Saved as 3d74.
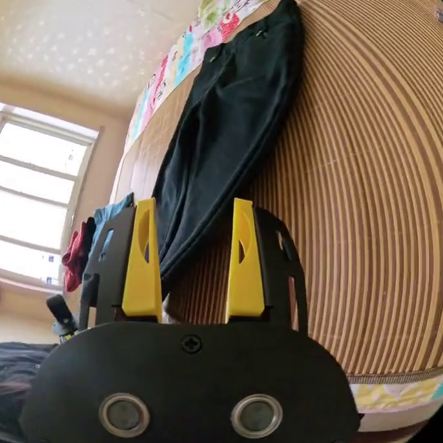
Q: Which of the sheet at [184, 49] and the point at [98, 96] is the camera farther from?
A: The point at [98, 96].
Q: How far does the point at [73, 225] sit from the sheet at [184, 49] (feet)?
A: 5.7 ft.
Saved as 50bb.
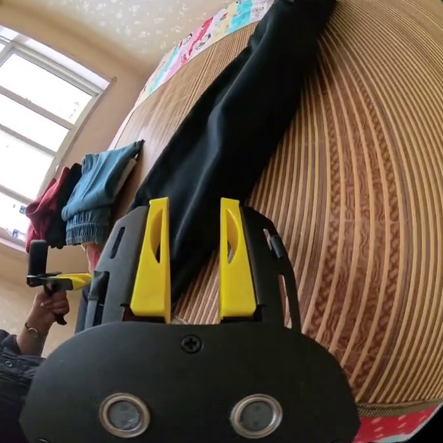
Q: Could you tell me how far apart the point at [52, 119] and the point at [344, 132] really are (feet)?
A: 6.6 ft.
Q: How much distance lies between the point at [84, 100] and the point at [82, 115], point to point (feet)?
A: 0.7 ft.
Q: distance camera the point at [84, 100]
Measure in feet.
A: 3.9 ft.
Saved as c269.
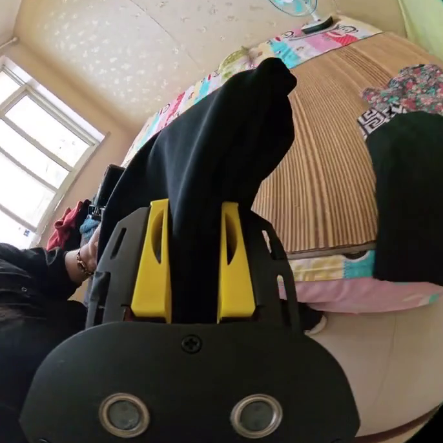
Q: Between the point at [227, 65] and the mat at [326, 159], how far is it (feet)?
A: 3.7 ft.
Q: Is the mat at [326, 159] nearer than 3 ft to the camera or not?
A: Yep.
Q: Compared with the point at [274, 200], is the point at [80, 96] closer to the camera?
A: Nope.
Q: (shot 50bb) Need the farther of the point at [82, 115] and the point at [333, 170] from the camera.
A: The point at [82, 115].
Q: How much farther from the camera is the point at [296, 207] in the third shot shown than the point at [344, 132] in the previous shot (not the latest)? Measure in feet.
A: 0.7 ft.
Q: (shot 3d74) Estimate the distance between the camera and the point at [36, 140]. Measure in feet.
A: 3.8 ft.
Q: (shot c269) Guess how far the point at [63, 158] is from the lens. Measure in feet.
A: 4.8 ft.
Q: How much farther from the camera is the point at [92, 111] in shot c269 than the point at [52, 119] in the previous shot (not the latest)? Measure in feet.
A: 1.8 ft.
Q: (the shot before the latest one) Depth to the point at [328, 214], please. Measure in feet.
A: 0.4 ft.
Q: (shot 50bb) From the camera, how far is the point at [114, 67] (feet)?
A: 3.8 ft.
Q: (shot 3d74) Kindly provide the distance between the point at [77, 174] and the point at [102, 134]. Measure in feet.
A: 1.7 ft.
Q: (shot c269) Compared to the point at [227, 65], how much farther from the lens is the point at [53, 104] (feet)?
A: 0.9 ft.
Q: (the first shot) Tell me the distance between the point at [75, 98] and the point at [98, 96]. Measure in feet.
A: 1.1 ft.
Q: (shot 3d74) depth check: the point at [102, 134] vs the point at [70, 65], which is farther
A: The point at [102, 134].
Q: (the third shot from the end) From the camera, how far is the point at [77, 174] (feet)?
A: 4.9 ft.
